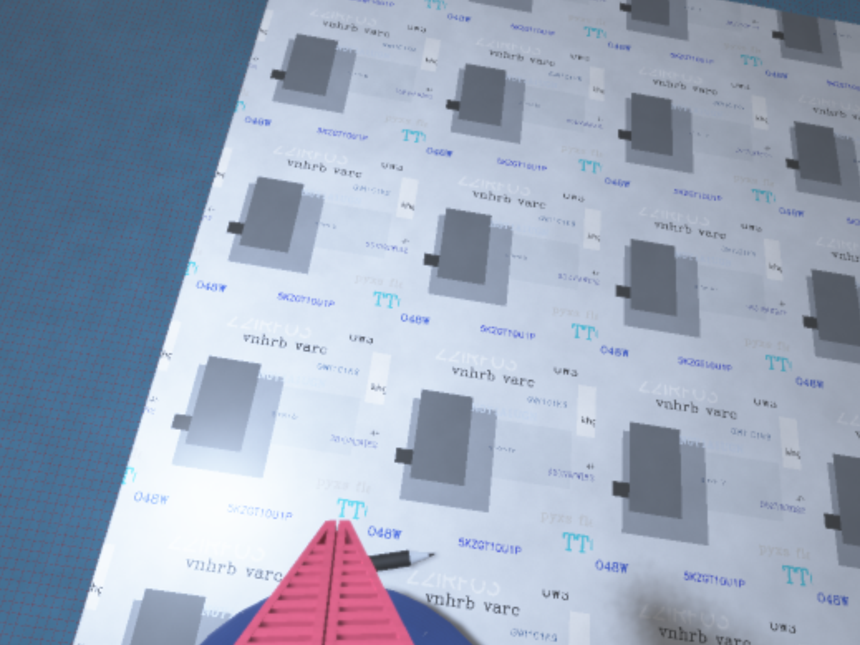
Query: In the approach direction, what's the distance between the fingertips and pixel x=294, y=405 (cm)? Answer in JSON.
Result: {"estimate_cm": 27.0}
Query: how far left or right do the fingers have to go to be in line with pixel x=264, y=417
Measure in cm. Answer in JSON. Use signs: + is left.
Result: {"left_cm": 8.1}
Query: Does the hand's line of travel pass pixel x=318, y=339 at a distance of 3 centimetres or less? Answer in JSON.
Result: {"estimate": false}
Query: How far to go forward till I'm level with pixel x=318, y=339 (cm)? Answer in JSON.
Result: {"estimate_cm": 30.7}
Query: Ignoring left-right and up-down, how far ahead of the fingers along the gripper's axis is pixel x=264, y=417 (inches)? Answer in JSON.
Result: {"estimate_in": 10.4}
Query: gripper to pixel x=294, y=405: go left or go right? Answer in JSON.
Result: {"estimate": "left"}
